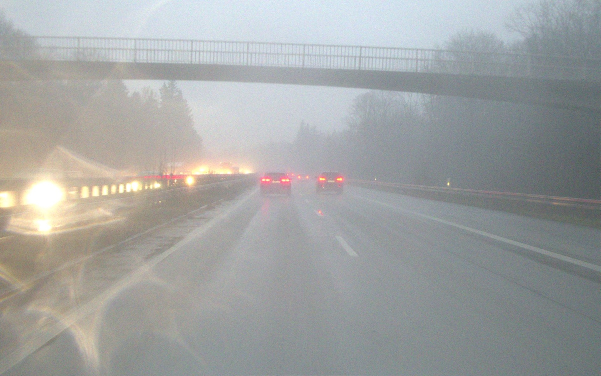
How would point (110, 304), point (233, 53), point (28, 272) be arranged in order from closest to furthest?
point (110, 304) → point (28, 272) → point (233, 53)

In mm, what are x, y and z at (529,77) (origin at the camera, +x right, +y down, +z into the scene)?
(9102, -4167, 42206)

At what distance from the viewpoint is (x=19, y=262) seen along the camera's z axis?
14324 millimetres

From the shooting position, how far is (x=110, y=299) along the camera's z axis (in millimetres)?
12850

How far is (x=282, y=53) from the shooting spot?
45719mm

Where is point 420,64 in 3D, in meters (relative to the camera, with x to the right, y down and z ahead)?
(4.79, -4.67, 42.21)

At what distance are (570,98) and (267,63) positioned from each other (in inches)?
484

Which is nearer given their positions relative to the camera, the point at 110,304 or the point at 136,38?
the point at 110,304

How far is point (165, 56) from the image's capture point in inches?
1665

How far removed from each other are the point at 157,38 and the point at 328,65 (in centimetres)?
681

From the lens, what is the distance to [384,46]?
138 ft

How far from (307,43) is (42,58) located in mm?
10494

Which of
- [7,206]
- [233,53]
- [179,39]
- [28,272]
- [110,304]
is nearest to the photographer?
[110,304]

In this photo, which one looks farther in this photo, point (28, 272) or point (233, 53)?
point (233, 53)

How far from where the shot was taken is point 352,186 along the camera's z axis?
249 feet

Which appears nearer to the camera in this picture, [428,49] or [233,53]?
[428,49]

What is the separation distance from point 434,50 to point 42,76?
15.7m

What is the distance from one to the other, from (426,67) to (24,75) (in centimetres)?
1602

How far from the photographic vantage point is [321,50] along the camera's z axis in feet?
138

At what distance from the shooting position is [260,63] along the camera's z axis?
42.3 m

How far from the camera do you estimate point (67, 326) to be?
1052cm

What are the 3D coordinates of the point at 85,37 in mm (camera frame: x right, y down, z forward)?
(-8366, -5721, 42109)

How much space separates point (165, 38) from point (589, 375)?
3535cm
